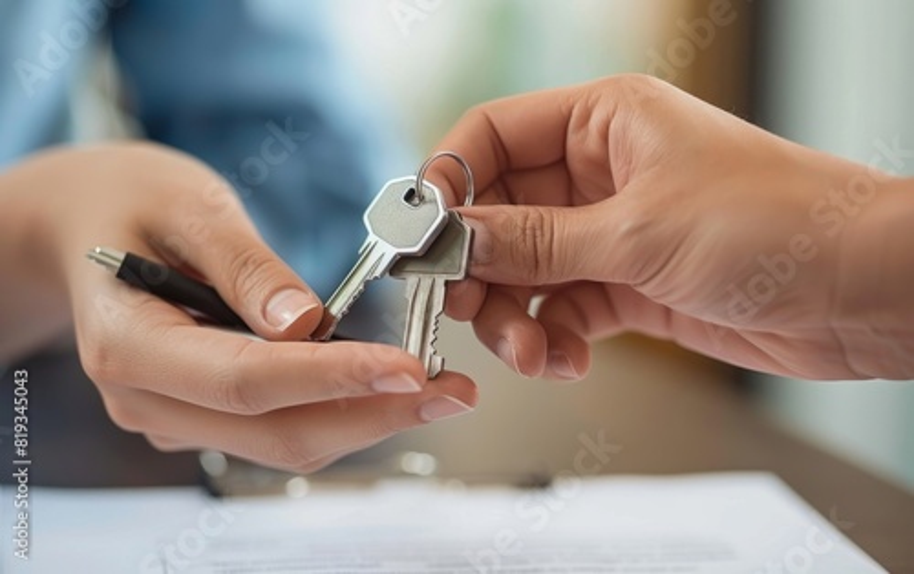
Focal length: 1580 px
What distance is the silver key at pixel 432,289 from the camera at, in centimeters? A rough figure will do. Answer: 52 centimeters
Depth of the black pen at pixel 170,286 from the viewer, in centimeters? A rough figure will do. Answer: 56 centimeters
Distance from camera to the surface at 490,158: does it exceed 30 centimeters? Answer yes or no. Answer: yes
